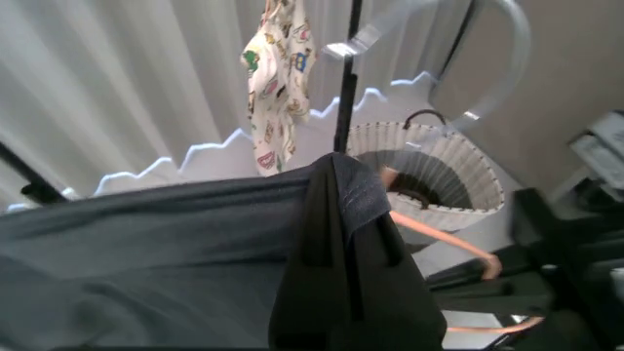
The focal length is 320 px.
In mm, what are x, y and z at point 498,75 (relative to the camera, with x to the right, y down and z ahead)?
(867, -474, 1444)

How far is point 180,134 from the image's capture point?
143.7 cm

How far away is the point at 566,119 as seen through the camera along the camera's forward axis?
4.010ft

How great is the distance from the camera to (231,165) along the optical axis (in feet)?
5.008

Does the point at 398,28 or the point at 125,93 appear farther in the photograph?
the point at 398,28

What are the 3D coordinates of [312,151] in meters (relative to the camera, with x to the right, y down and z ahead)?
(0.009, -0.132, 1.575)

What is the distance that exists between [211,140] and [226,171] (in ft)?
0.581

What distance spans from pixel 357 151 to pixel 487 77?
83.2 centimetres

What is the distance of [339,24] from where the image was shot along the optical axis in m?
1.370

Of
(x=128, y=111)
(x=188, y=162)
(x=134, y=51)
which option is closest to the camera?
(x=134, y=51)

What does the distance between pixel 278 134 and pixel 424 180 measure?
746 mm

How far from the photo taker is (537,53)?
1257 millimetres

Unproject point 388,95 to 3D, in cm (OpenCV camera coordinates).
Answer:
(44.7, -47.7, 181.3)

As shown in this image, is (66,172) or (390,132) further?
(66,172)

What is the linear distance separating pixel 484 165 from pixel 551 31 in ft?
2.183

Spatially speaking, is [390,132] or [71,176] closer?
[390,132]

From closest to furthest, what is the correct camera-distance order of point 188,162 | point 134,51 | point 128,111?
point 134,51
point 128,111
point 188,162

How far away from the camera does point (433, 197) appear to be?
1255 millimetres

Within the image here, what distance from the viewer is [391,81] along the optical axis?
181.3cm

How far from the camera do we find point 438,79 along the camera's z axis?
1.906m

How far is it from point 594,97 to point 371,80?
0.948 metres

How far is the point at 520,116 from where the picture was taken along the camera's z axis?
4.590 feet

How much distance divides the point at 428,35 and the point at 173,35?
4.218 feet
